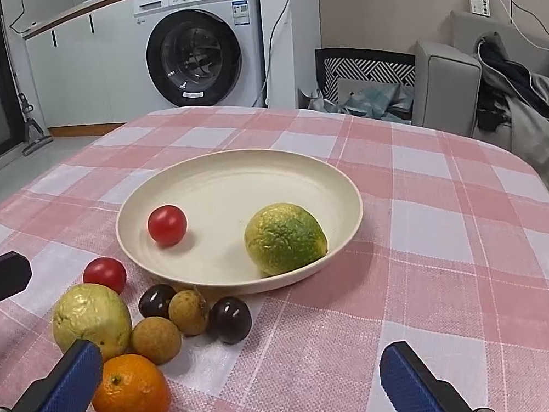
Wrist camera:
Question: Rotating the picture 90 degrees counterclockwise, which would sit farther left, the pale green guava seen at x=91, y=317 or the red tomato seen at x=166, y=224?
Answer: The red tomato.

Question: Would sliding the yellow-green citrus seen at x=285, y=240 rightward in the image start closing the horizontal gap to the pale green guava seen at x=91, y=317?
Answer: No.

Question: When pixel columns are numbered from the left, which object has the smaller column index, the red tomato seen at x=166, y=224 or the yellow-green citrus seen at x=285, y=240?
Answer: The red tomato.

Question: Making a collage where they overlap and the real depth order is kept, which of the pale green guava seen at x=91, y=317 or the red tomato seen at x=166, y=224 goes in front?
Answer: The pale green guava.

